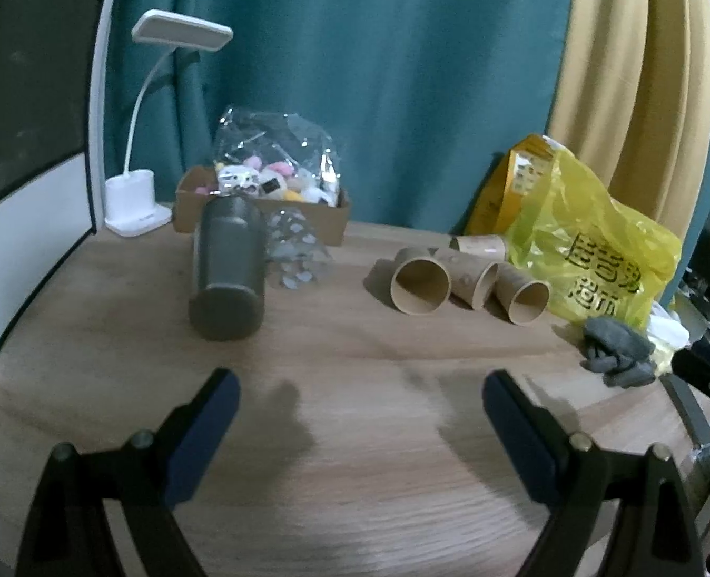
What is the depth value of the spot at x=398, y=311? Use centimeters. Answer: About 38.7 cm.
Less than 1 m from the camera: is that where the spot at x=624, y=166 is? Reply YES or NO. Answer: YES.
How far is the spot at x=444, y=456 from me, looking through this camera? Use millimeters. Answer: About 228 mm.
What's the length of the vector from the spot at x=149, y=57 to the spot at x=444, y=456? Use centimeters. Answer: About 62.7 cm.
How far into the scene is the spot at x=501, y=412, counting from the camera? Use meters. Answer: About 0.094 m.
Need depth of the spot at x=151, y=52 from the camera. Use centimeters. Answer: About 31.7 cm.
